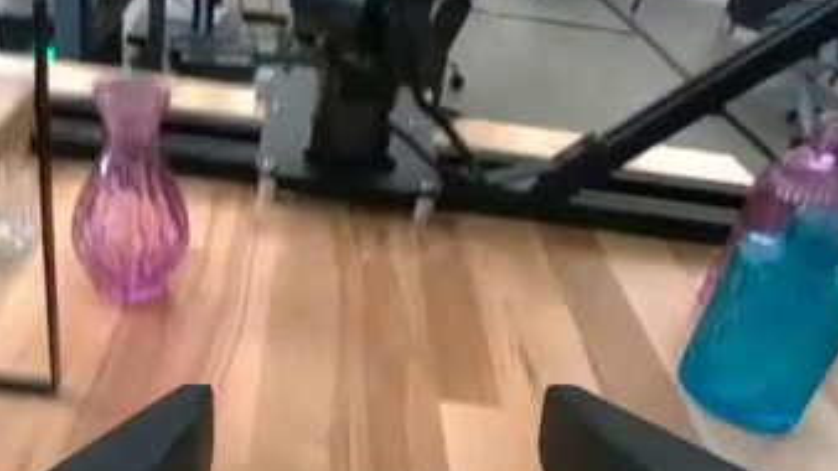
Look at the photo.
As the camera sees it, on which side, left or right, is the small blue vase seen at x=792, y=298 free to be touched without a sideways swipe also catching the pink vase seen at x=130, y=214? right
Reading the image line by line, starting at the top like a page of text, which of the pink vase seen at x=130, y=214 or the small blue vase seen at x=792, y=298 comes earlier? the pink vase
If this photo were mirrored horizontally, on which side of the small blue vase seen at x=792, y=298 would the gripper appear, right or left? right
